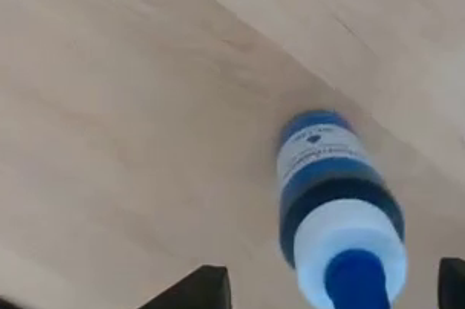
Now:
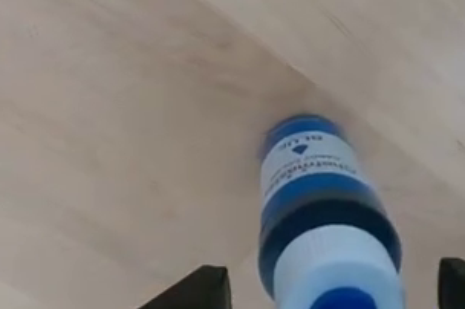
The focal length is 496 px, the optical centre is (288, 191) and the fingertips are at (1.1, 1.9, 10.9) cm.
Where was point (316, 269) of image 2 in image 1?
[331, 234]
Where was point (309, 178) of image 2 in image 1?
[323, 162]
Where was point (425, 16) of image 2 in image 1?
[425, 21]
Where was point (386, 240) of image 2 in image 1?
[390, 213]
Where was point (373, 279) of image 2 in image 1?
[380, 243]
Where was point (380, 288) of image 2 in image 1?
[385, 251]
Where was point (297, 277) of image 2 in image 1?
[314, 243]
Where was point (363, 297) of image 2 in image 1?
[371, 258]
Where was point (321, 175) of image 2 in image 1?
[334, 159]
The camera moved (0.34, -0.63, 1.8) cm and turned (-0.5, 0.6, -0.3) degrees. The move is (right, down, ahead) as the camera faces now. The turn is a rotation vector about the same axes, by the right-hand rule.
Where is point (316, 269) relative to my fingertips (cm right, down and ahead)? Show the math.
Match in image 1: (331, 234)
Lens distortion: small
With the camera's turn undone = (331, 234) rotated by (0.5, -0.6, 0.3) degrees = (326, 230)
Disparity in y = 230 - 269 = -39 px
Pixels from centre = 230 - 191 = 39 px
Depth = (focal length × move down - pixels from centre × move ahead) / disparity = (496 × (-0.63) - 39 × 1.8) / (-39) = (-312.48 - 70.2) / (-39) = -382.68 / (-39) = 9.8 cm
Right of the camera = (x - centre x) × depth / focal length = (316 - 288) × 9.8 / 496 = 0.6 cm
Down from the camera = (y - centre y) × depth / focal length = (269 - 191) × 9.8 / 496 = 1.5 cm
Offset = (right, down, depth) - fingertips = (0.6, 1.5, 9.8) - (1.1, 1.9, 10.9) = (-0.5, -0.4, -1.1) cm
If I closed now, would that point be between the fingertips? yes
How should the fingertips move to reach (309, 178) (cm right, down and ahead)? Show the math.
Match in image 1: (323, 162)
Lens distortion: small
With the camera's turn undone = (323, 162) rotated by (0.5, -0.6, 0.3) degrees = (318, 158)
Disparity in y = 158 - 178 = -20 px
Pixels from centre = 158 - 191 = -33 px
Depth = (focal length × move down - pixels from centre × move ahead) / disparity = (496 × (-0.63) - (-33) × 1.8) / (-20) = (-312.48 - (-59.4)) / (-20) = -253.08 / (-20) = 12.7 cm
Right of the camera = (x - centre x) × depth / focal length = (309 - 288) × 12.7 / 496 = 0.5 cm
Down from the camera = (y - centre y) × depth / focal length = (178 - 191) × 12.7 / 496 = -0.3 cm
Offset = (right, down, depth) - fingertips = (0.5, -0.3, 12.7) - (1.1, 1.9, 10.9) = (-0.6, -2.2, 1.8) cm
If I closed now, would that point be between the fingertips? no
